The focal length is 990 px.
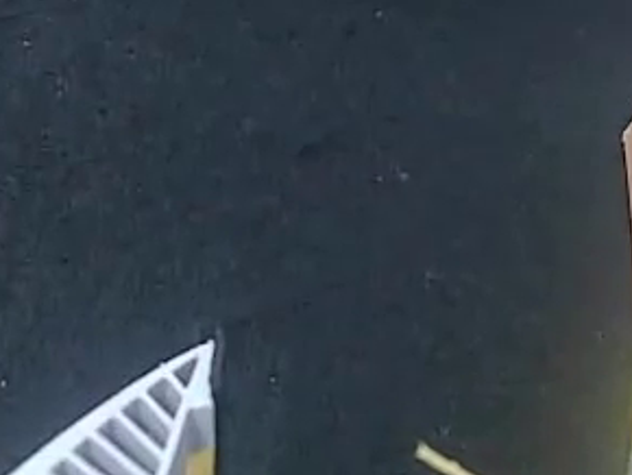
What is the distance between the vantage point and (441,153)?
25.1 centimetres

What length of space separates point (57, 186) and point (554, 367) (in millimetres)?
117

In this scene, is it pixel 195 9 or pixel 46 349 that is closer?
pixel 46 349

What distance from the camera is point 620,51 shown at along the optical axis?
0.29 metres

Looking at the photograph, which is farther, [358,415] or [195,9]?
[195,9]

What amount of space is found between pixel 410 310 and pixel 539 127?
75 mm

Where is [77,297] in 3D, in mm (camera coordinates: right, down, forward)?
(-49, 12, 204)

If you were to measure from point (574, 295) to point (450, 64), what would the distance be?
7.6 cm

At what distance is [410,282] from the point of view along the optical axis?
22.5cm

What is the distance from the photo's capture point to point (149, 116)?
0.24 m

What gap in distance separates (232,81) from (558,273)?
0.09 m

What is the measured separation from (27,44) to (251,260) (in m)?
0.08

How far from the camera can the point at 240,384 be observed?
0.20m

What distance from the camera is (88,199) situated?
21.8 cm

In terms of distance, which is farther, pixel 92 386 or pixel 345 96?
pixel 345 96

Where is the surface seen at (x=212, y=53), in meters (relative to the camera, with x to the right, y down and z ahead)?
(-0.026, -0.047, 0.253)

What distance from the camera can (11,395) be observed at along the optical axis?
0.619 feet

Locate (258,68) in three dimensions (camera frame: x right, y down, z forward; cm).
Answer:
(-1.5, -4.3, 25.3)

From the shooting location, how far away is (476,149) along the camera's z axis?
255 millimetres

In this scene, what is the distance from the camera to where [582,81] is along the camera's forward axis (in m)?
0.28
